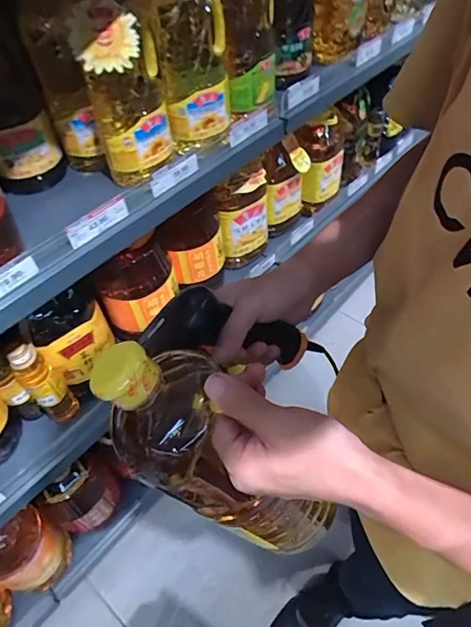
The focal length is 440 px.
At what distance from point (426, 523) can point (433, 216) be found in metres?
0.208

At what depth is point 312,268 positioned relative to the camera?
1.380ft

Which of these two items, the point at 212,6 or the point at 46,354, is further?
the point at 46,354

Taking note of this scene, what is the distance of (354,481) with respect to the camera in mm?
282

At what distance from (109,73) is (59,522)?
0.926m

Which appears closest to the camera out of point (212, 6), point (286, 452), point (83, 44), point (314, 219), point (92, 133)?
point (286, 452)

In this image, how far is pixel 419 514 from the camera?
27.7cm

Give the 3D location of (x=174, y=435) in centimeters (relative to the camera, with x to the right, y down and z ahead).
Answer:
(-4.4, 8.7, 31.6)

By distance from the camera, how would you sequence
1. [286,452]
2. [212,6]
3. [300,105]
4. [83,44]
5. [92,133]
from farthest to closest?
1. [300,105]
2. [92,133]
3. [212,6]
4. [83,44]
5. [286,452]

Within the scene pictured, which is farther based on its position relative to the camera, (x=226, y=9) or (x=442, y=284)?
(x=226, y=9)

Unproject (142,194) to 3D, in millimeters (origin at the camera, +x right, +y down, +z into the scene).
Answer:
(-145, -188, 685)

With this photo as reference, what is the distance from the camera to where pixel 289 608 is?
107.7 cm

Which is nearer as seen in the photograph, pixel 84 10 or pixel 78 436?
pixel 84 10

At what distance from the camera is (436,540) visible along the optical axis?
0.271 m

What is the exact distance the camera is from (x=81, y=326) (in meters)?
0.765

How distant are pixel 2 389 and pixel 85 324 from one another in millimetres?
179

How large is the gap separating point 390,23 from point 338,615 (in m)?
1.405

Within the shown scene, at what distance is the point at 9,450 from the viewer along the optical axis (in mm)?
834

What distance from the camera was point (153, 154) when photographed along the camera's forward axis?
27.07 inches

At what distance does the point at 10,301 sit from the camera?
1.914 feet

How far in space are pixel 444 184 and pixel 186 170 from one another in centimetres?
49.8

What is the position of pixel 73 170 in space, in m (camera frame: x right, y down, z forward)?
(-0.273, -0.241, 0.737)

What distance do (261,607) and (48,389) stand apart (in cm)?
81.2
